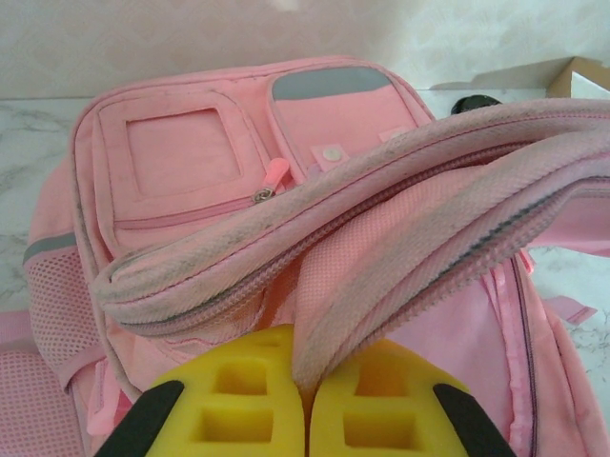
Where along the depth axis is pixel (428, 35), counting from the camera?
454mm
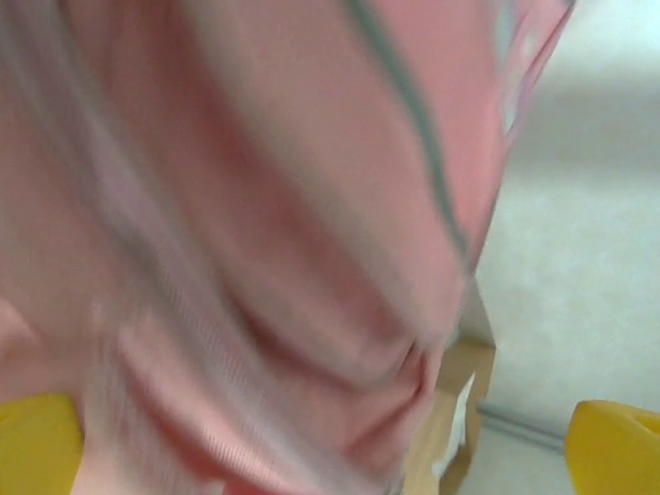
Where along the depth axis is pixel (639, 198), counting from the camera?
506mm
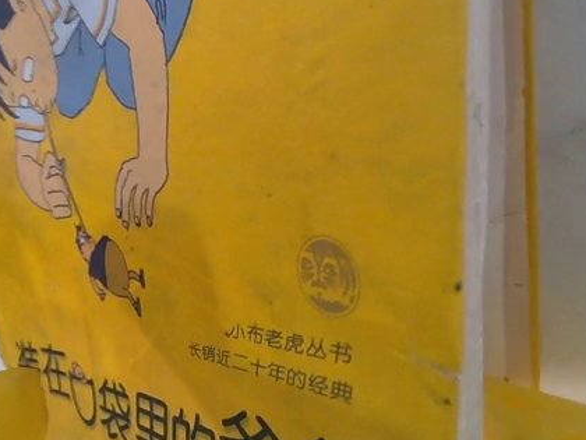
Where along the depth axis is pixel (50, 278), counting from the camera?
124mm
